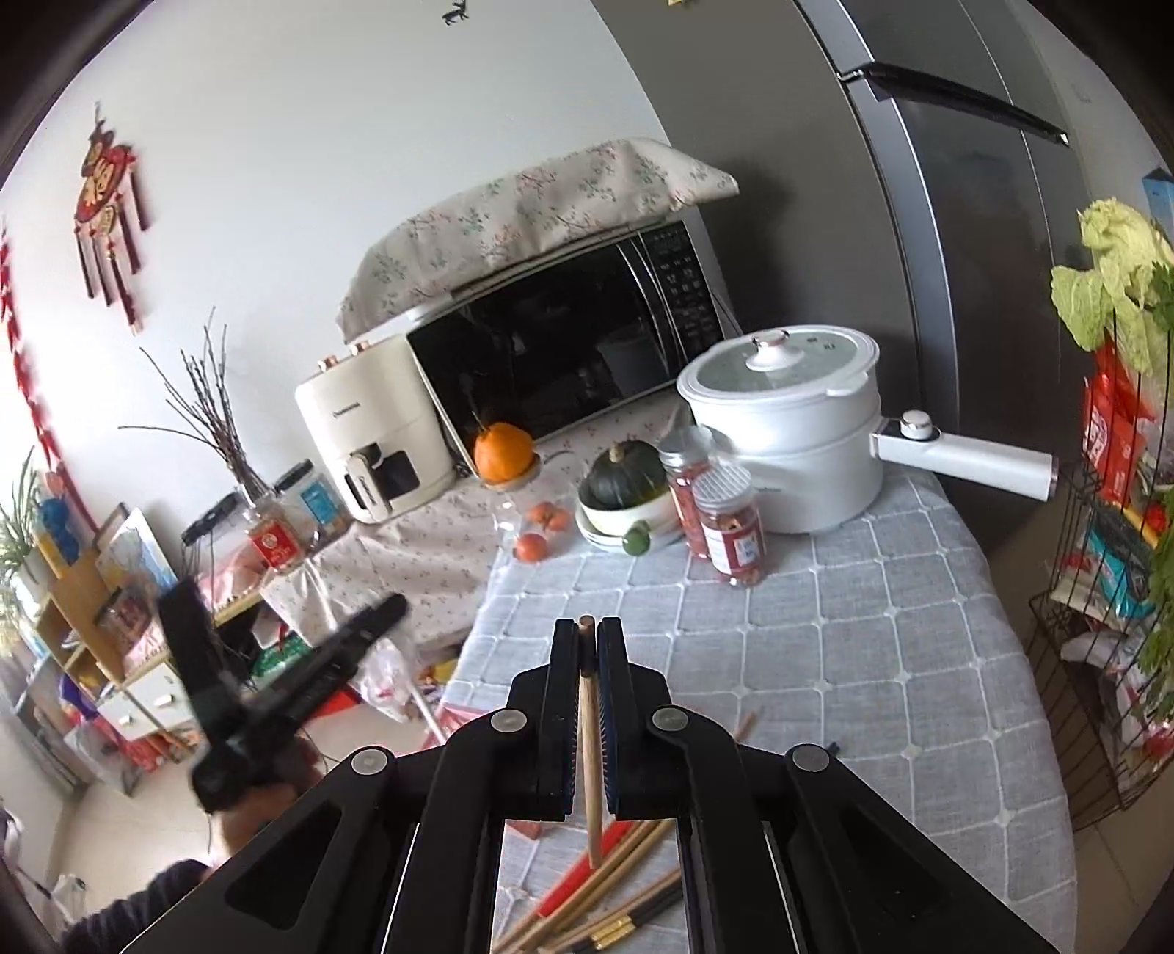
Input: In three-dimensional space, how far apart are the jar near x=723, y=494 and the grey cloth near x=874, y=641?
1. 0.423 m
2. 0.194 m
Output: 2
Input: Could a parallel gripper set to 0.1 m close around the jar near x=723, y=494?
1. No
2. Yes
Output: 2
Input: What's the depth of the jar near x=723, y=494 in this frame?
1. 0.397 m
2. 0.264 m
Output: 1
Input: Tell me the distance from the viewpoint to the grey cloth near x=874, y=641.
1. 0.330 m
2. 0.487 m
Output: 1
